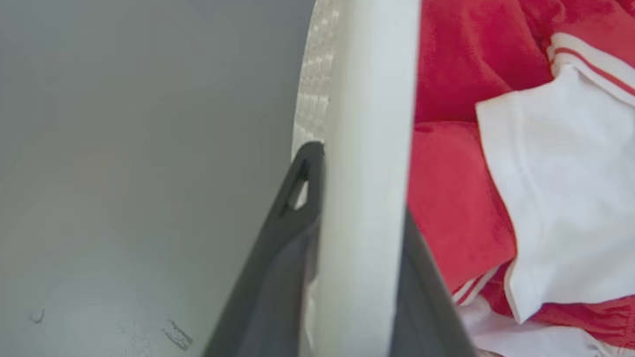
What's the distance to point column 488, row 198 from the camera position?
approximately 15.1 centimetres
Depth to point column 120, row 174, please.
approximately 19.2 centimetres
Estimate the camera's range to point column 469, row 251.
approximately 15.4 centimetres
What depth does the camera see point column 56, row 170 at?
approximately 18.5 centimetres
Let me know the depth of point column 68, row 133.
approximately 18.3 centimetres
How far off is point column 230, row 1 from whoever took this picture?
approximately 19.3 centimetres
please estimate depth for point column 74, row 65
approximately 17.8 centimetres
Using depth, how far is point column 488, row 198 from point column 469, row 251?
approximately 2.0 centimetres
